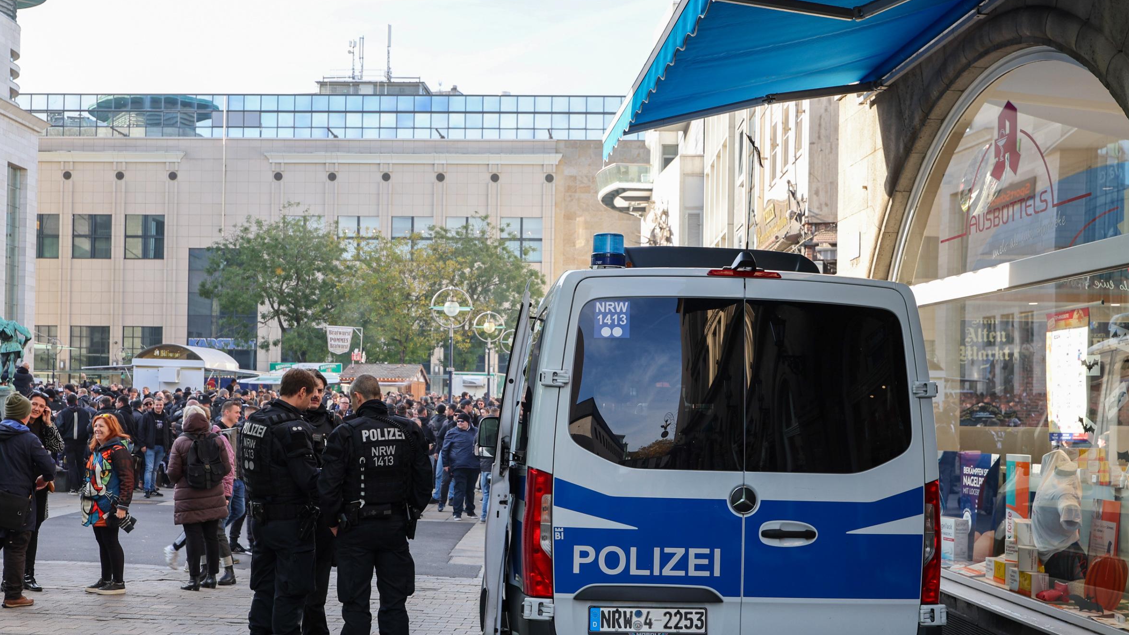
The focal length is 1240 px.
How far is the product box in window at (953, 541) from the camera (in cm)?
939.1
